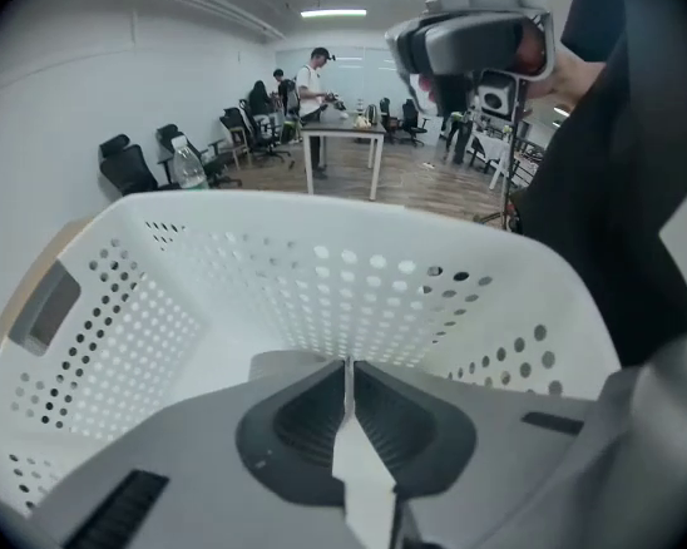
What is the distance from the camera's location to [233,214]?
0.104 metres

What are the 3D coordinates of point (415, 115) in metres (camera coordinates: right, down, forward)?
(1.743, -3.879, 3.617)

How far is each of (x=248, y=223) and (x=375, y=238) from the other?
7.6 centimetres

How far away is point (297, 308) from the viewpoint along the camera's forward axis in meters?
0.164

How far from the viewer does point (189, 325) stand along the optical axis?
0.726 feet

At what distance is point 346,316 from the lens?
0.506 ft

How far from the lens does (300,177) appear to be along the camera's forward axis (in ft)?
8.215

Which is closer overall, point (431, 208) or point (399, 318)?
point (399, 318)

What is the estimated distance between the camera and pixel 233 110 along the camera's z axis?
2324mm

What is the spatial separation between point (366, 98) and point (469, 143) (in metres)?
2.648

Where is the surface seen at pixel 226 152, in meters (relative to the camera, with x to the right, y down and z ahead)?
(-1.751, -1.810, 2.262)

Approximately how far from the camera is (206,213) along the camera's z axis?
10.8cm

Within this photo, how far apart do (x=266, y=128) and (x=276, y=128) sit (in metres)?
0.224

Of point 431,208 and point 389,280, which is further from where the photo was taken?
point 431,208

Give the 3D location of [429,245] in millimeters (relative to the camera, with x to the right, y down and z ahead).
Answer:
(44, -15, 90)

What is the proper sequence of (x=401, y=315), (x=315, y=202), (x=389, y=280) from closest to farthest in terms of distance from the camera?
(x=315, y=202) < (x=389, y=280) < (x=401, y=315)

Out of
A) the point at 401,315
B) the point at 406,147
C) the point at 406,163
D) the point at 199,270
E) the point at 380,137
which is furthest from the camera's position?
the point at 406,147

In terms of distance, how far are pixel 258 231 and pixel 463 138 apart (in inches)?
189.05

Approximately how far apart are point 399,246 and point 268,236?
3.01 inches

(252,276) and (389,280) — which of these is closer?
(389,280)

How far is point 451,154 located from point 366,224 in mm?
4899

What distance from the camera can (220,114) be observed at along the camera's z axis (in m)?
2.381

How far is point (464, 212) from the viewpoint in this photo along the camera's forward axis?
2.057 metres
